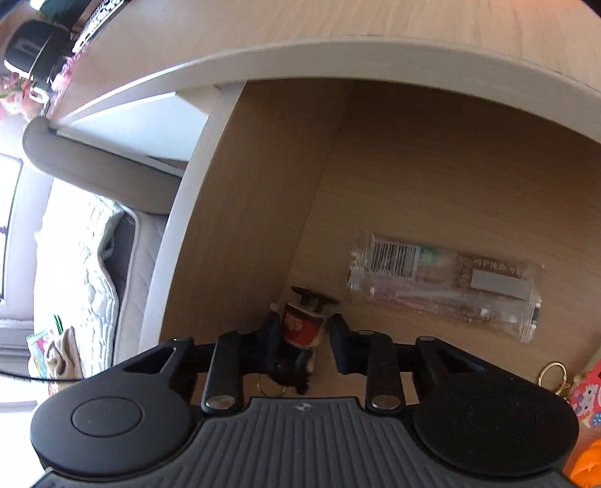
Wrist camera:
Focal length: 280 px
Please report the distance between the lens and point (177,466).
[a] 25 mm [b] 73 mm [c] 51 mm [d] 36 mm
[d] 36 mm
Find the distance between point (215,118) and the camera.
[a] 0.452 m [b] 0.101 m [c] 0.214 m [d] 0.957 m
[b] 0.101 m
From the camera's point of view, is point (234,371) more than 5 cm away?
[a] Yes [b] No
[a] Yes
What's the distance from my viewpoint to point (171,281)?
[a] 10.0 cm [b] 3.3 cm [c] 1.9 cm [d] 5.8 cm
[a] 10.0 cm
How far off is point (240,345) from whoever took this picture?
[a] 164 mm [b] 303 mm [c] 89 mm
[c] 89 mm
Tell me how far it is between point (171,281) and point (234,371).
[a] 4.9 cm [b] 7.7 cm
[a] 4.9 cm
